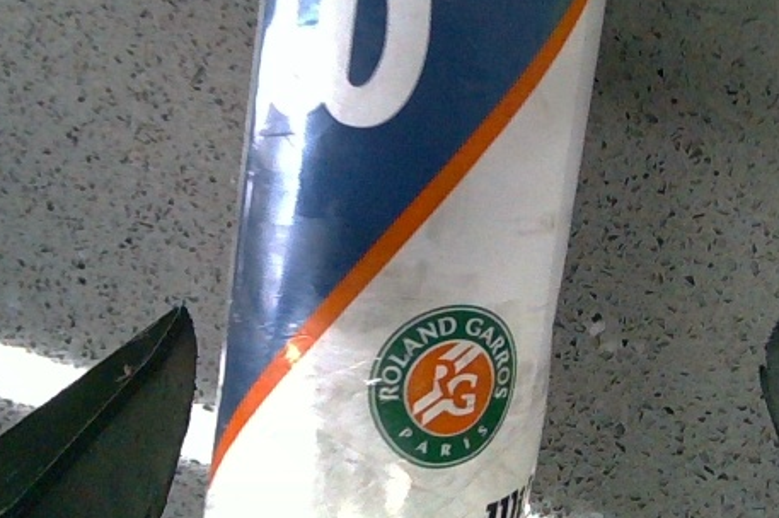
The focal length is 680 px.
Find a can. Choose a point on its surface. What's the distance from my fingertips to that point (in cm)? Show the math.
Where the fingertips would meet: at (466, 331), depth ≈ 10.0 cm
Can: at (413, 241), depth ≈ 11.3 cm
Ahead = object depth - fingertip depth = 11.3 - 10.0 = 1.3 cm
Right of the fingertips ≈ -0.8 cm
Down from the fingertips ≈ -1.2 cm
Total distance = √(ahead² + right² + down²) = √(1.3² + (-0.8)² + (-1.2)²) = 1.9 cm
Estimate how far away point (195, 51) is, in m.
0.205
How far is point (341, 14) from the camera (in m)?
0.110
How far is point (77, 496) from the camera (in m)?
0.071
